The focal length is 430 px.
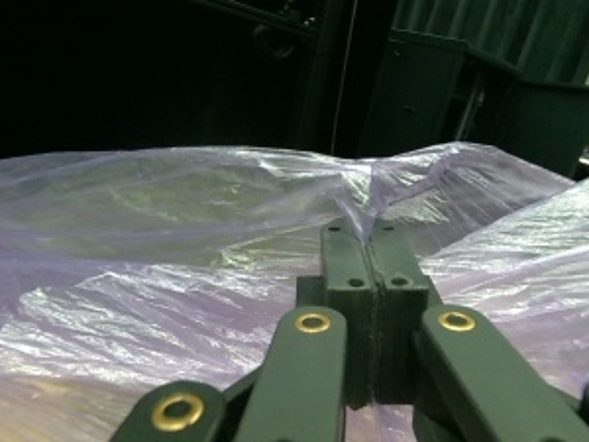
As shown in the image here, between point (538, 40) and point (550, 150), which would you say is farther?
point (538, 40)

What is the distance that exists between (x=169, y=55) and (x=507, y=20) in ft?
5.115

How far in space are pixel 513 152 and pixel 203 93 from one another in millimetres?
1288

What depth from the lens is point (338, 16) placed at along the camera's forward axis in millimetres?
1458

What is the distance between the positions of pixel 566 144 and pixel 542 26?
2.297 feet

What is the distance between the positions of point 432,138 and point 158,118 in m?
0.974

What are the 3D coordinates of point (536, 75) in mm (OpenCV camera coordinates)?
(1123, -673, 1898)

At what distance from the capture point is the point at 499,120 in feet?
6.123

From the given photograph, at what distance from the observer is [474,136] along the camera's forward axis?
1.995 metres

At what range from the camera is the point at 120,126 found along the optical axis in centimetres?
134.5

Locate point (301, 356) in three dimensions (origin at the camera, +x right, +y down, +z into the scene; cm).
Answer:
(0.1, 2.0, 6.3)

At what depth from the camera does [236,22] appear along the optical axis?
4.550 feet

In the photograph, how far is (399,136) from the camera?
5.394ft

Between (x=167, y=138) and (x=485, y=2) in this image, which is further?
(x=485, y=2)

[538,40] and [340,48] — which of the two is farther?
[538,40]

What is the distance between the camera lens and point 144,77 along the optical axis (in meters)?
1.328

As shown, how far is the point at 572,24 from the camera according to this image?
1.796 meters
